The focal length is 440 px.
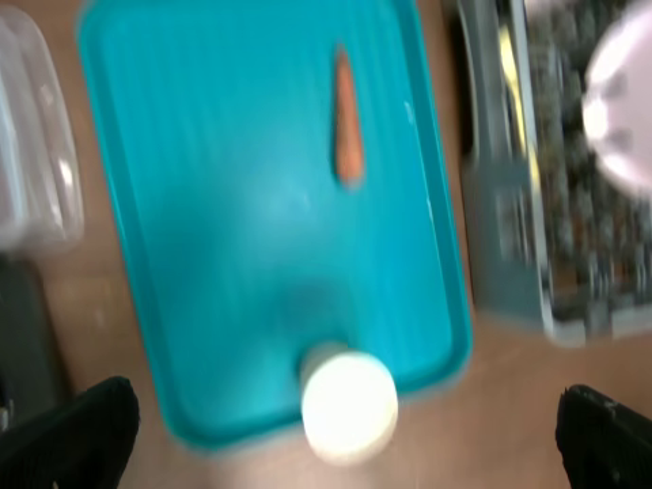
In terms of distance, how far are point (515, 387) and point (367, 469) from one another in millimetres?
182

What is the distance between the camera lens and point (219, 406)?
41.0cm

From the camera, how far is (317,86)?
416mm

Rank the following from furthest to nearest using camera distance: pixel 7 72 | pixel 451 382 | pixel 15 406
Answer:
pixel 451 382
pixel 15 406
pixel 7 72

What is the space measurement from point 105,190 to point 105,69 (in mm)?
102

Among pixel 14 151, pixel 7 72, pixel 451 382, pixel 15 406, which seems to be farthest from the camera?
pixel 451 382

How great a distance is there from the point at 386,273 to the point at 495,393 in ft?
0.603

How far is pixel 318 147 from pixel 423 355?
0.233 m

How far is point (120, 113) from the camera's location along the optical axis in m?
0.385

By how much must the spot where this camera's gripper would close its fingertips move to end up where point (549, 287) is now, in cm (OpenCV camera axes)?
(18.3, 0.2, 26.4)

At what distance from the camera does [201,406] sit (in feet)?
1.334

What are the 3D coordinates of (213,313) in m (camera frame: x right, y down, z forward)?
(-0.101, 0.062, 0.405)

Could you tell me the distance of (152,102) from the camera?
15.32 inches

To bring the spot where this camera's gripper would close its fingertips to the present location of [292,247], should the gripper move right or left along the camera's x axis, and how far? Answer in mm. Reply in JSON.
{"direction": "left", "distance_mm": 35}

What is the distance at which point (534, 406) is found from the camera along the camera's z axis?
1.563 ft

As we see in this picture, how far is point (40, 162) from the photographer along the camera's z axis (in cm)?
37.3

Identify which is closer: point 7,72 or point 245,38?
point 7,72

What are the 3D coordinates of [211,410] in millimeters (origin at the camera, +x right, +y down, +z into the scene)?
(-105, 152, 408)

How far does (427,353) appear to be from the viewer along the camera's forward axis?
0.448 metres

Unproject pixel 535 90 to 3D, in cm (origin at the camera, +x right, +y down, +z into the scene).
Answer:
(21.9, -16.1, 44.7)

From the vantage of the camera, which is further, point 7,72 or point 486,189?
point 486,189

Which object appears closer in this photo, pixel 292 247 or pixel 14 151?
pixel 14 151

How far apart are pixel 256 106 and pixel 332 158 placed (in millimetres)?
83

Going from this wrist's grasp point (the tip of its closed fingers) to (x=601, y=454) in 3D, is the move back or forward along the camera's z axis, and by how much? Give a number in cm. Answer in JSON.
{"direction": "back", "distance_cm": 1.8}

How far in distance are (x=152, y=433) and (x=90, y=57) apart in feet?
1.077

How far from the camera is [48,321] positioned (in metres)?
0.380

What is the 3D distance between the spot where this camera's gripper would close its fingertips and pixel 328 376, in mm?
257
